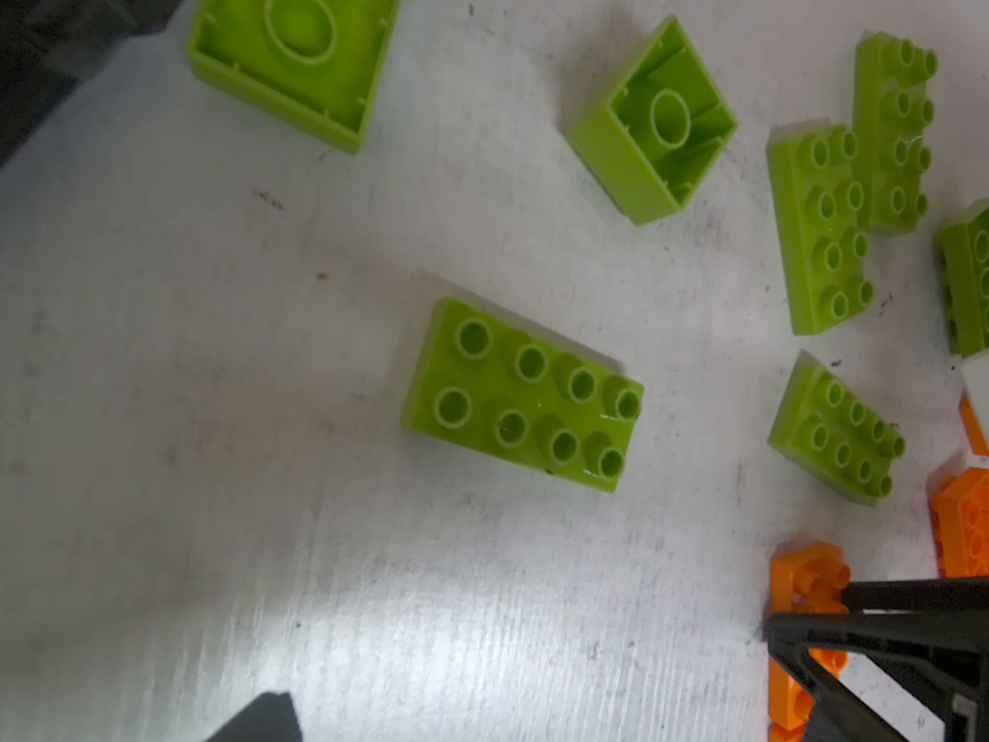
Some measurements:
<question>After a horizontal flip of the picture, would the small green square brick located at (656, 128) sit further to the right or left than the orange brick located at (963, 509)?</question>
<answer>Right</answer>
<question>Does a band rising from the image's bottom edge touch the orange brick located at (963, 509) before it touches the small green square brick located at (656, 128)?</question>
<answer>Yes</answer>
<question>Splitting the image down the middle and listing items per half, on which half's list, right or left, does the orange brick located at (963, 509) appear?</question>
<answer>Right</answer>
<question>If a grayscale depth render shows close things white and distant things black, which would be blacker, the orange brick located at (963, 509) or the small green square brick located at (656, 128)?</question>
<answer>The orange brick</answer>
